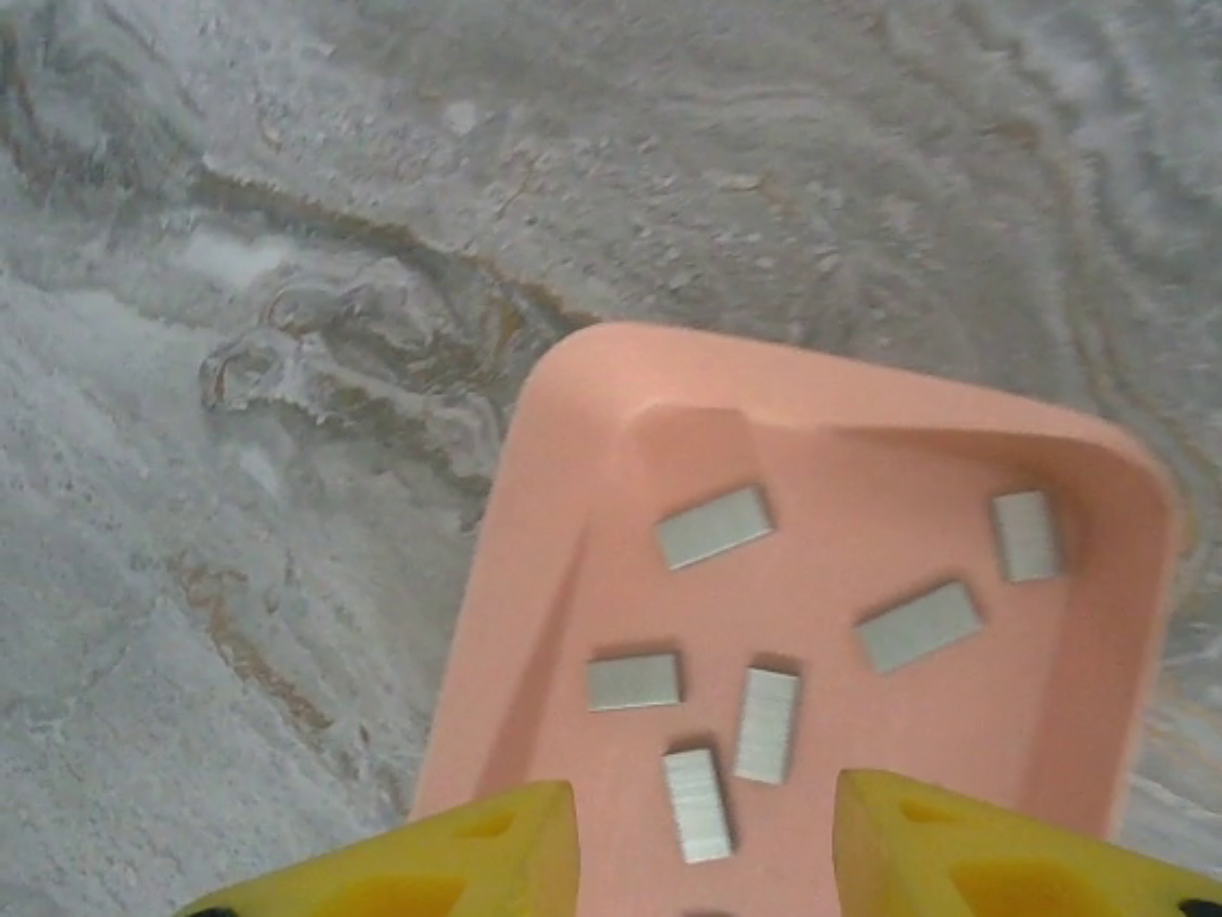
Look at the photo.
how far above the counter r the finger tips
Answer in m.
About 0.115 m
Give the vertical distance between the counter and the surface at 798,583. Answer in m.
About 0.000 m
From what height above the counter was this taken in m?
About 0.209 m
